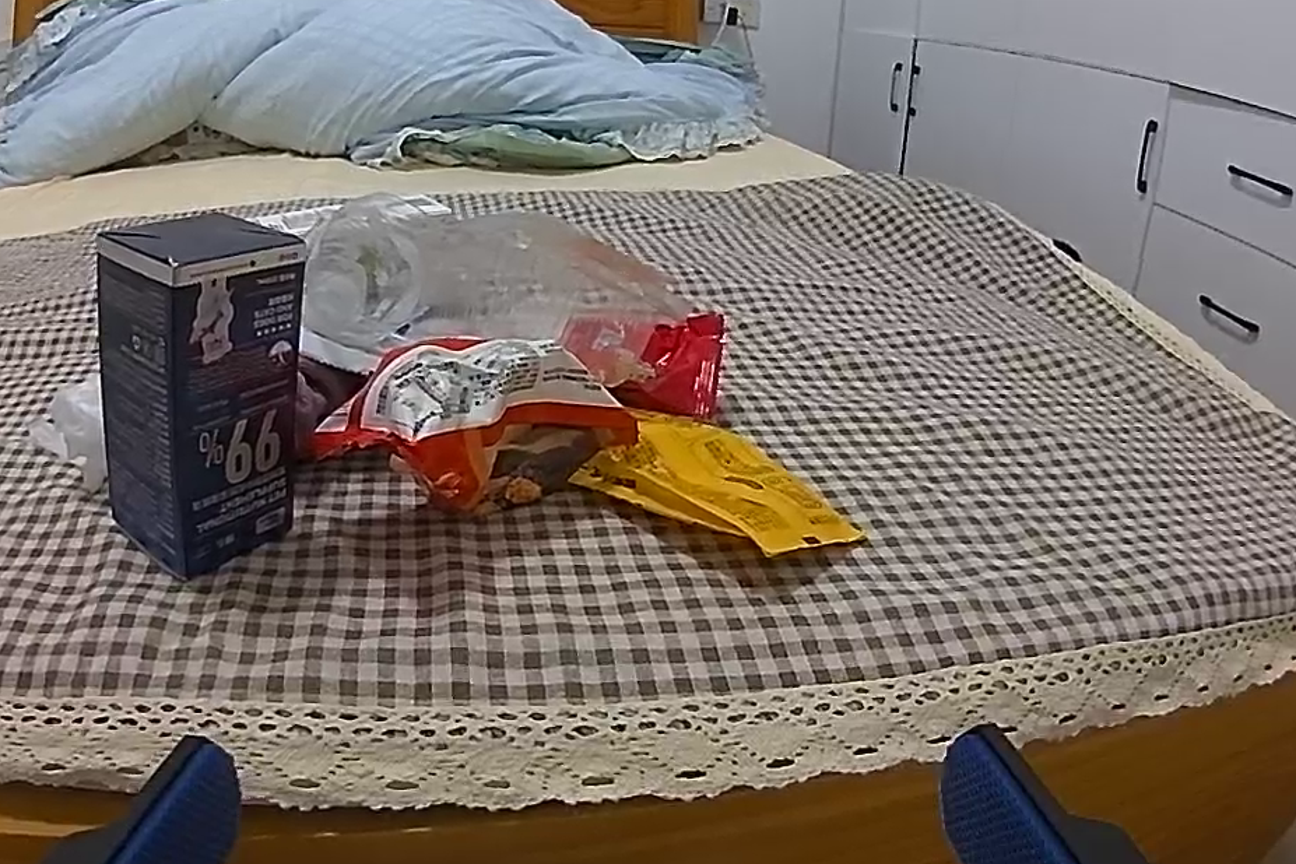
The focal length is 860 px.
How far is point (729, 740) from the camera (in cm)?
28.0
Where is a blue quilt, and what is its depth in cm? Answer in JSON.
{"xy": [375, 84], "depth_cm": 120.0}
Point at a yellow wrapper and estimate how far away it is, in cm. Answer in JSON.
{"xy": [717, 490], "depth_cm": 37.7}
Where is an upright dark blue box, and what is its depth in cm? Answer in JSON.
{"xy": [200, 392], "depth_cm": 28.7}
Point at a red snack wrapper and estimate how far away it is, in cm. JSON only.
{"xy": [494, 413], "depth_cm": 33.7}
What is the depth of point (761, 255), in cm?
79.2
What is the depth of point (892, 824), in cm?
30.0
